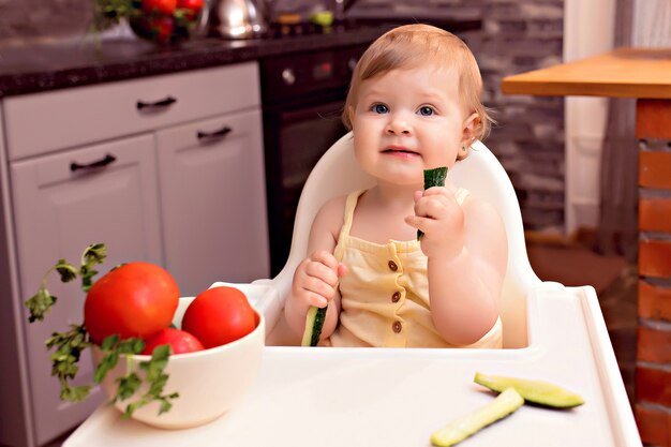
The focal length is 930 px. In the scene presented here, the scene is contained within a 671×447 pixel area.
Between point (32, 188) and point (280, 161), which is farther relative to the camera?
point (280, 161)

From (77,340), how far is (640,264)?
167 cm

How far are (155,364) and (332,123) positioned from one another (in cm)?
257

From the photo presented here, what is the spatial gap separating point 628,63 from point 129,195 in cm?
136

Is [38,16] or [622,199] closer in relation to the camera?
[38,16]

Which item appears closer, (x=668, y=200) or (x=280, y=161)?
(x=668, y=200)

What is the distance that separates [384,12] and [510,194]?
3.11 meters

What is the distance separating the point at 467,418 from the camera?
0.84 meters

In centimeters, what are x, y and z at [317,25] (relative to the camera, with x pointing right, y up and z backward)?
(-7, 75, -353)

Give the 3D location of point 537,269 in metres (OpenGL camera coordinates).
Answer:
(0.83, -0.19, -3.84)

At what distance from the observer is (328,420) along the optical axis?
0.86 metres

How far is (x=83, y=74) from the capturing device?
2.26 meters

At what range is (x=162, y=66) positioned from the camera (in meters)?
2.50

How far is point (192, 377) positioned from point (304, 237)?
66cm

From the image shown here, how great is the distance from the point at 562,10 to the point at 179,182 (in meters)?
2.09

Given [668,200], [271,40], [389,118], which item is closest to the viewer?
[389,118]

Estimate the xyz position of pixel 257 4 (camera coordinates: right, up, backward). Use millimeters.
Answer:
(-285, 802, -3420)

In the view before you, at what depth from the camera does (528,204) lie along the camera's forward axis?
167 inches

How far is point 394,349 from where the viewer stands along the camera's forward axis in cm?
101

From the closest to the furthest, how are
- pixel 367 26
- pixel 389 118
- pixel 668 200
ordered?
1. pixel 389 118
2. pixel 668 200
3. pixel 367 26

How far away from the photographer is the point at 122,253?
246 centimetres

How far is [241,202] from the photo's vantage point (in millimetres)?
2900

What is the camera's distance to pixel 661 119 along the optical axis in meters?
2.07
